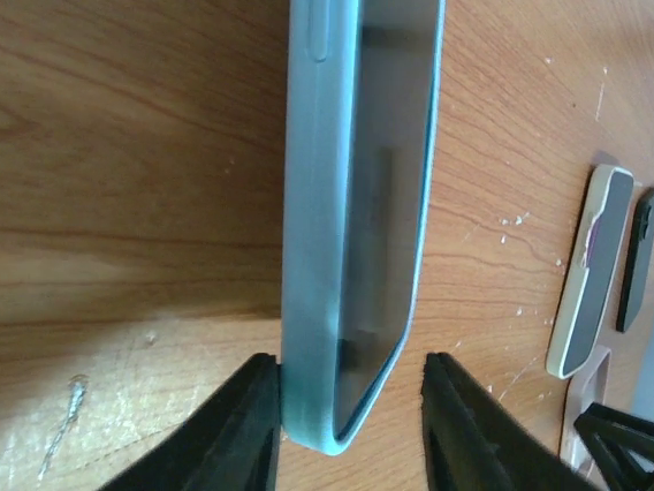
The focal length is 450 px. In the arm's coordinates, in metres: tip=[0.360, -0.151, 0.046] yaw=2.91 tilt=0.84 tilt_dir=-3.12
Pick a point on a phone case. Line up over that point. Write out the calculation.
Phone case: at (649, 203)
Where the gripper would land: (351, 380)
Error right in the picture ~ 0.438 m
Error up in the picture ~ -0.039 m, after correcting for the viewing angle (in raw pixels, the point is above the landing spot)
Picture right, in the arm's axes = (cos(yaw), sin(yaw)) = (cos(2.91), sin(2.91)) = (-0.973, 0.230)
Picture up, in the arm's axes = (-sin(yaw), cos(yaw)) = (-0.230, -0.973)
Move = error right * picture right + error up * picture up = 0.438 * (-0.973, 0.230) + (-0.039) * (-0.230, -0.973) = (-0.417, 0.139) m
Goal = tip + move = (0.360, -0.151) + (-0.417, 0.139) = (-0.057, -0.012) m
Length of the move = sqrt((-0.417)**2 + 0.139**2) = 0.440 m
Already lined up (within 0.02 m)? 0.440 >= 0.02, so no
